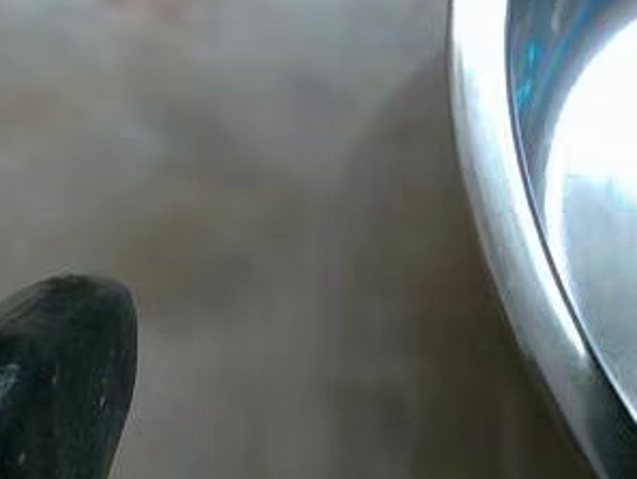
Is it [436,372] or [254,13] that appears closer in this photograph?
[436,372]

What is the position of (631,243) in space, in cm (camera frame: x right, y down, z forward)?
(5.3, 0.1, 14.7)

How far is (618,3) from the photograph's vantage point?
0.520 feet

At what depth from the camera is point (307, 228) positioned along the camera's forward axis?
14.1 cm

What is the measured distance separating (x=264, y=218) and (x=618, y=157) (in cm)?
6.4

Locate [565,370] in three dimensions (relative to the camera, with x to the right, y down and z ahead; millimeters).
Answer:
(27, 14, 95)

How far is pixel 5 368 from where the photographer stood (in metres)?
0.069

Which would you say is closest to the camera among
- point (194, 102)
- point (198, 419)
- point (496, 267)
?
point (496, 267)

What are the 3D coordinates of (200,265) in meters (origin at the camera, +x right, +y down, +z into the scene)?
(-0.018, 0.004, 0.135)

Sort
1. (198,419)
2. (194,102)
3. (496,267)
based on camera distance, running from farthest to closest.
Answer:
(194,102) > (198,419) > (496,267)

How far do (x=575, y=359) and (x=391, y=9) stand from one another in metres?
0.088

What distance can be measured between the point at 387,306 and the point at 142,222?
1.59 inches

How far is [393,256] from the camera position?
14.1cm

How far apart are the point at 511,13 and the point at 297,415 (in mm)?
64

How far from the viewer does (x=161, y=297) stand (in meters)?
0.132

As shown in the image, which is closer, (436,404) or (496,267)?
(496,267)

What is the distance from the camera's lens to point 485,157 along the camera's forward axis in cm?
10.2

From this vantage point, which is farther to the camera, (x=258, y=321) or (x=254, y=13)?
(x=254, y=13)

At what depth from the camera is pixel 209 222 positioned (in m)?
0.138

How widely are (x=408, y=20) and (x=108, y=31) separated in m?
0.054

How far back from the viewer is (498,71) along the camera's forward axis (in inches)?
4.21

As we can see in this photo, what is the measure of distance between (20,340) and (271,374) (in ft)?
0.196

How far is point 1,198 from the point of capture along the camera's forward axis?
135 millimetres
